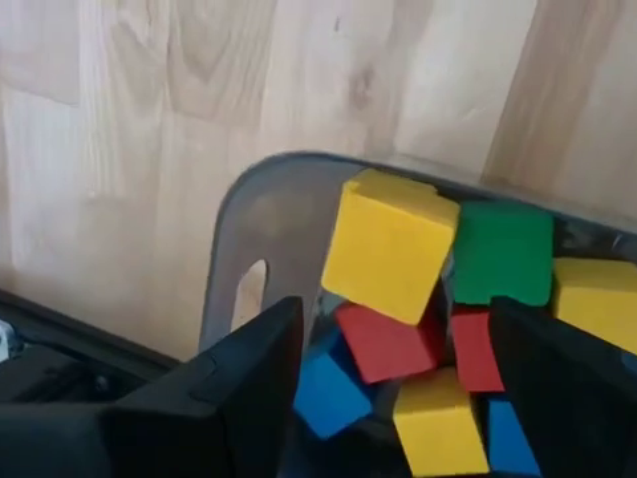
1. Checking: how far is the grey tray at 238,218 from my camera right now? Give it in centimetres. Just the number.
20.1
2. Is point 340,128 more distant from the camera than 30 cm?
No.
3. For this image, determine the depth of point 109,239. Give it in centimetres. Just the number.
23.0
4. What's the distance from my viewpoint to point 418,40? Give it in centimetres. Just the number.
15.5
5. Need depth of point 535,349 from the camera. Give it in centimetres. Just the number.
7.8
6. How far off is the grey tray at 238,218 from point 340,128? Give it in centimetres. Just the number.
6.4
7. Of point 538,368 and point 331,405, which lies nearer to the camera?
point 538,368
8. Compute the depth of point 457,264 in camera coordinates. Give it in centimetres. Just the number.
13.5
